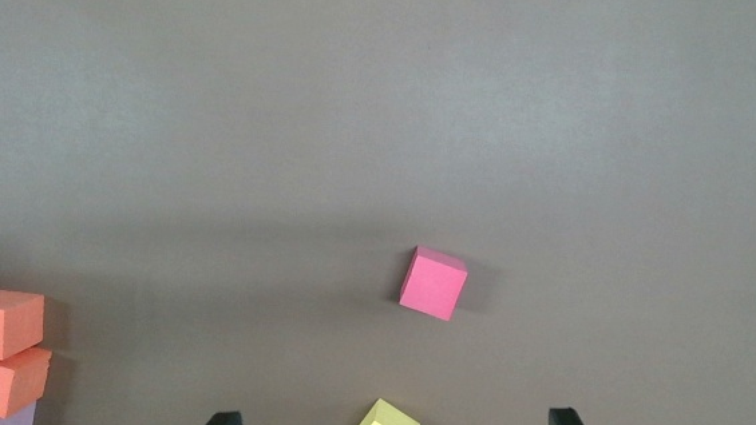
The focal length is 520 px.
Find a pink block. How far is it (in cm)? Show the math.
Location: (435, 277)
Edges: (423, 311), (444, 254)
Size in pixels = sqrt((444 - 423)**2 + (311 - 254)**2) = 61 px
Actual size ~ 7.0 cm
Distance from the camera = focal length * actual size / size in pixels = 520 * 7.0 / 61 = 59.7 cm
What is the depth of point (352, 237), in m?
0.622
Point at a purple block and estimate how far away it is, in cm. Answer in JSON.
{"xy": [22, 421], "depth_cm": 63.5}
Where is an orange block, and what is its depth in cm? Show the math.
Location: (24, 370)
Edges: (25, 350), (25, 406)
Size in pixels = 406 - 350 = 56 px
Actual size ~ 6.9 cm
Distance from the camera = focal length * actual size / size in pixels = 520 * 6.9 / 56 = 64.1 cm
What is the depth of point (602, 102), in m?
0.601
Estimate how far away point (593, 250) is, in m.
0.626
